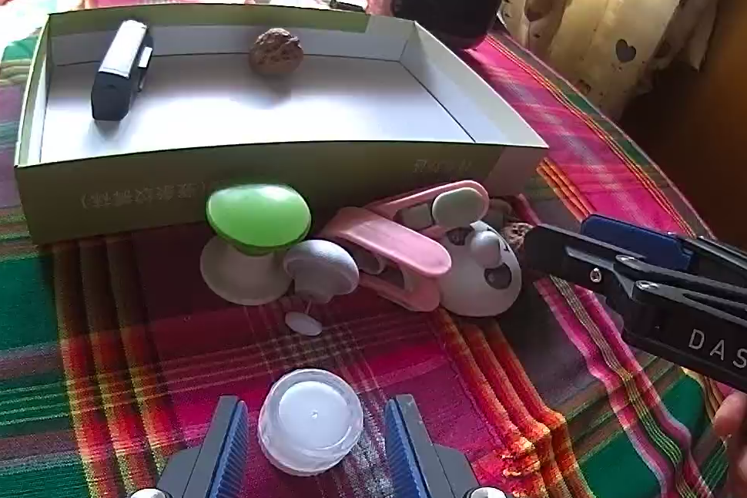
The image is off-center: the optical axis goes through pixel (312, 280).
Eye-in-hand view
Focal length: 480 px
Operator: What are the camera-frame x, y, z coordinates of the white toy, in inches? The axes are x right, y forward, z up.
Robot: (2.5, 6.8, 0.2)
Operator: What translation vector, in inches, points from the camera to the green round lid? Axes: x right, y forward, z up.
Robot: (-0.7, 5.7, 0.9)
